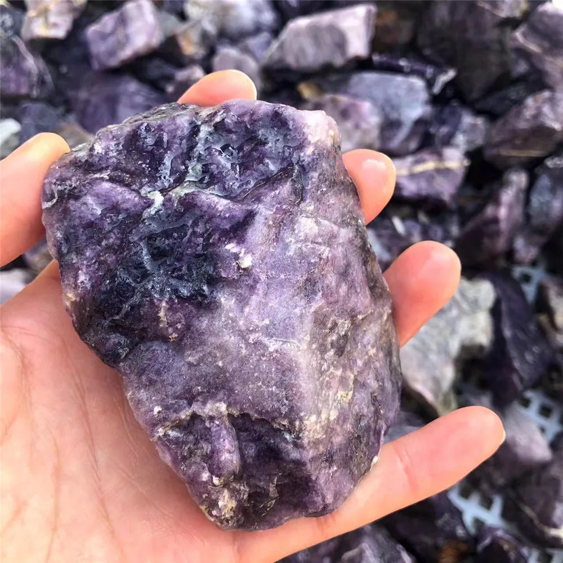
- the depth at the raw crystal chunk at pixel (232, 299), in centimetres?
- 20.4 centimetres.
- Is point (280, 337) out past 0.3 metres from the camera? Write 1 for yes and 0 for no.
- 0
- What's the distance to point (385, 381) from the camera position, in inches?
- 9.2 inches.
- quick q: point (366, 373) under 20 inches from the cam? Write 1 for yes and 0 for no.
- 1
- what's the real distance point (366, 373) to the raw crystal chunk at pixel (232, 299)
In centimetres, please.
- 4.2 centimetres.
